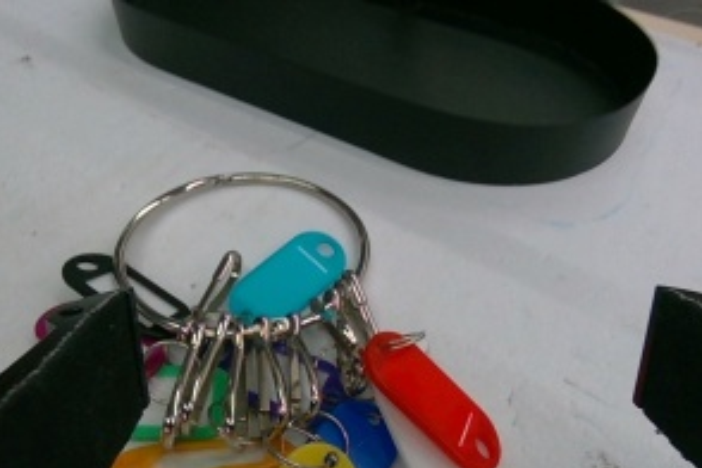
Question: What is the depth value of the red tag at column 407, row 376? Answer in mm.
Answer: 139 mm.

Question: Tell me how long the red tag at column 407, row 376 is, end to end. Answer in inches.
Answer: 1.9 in.

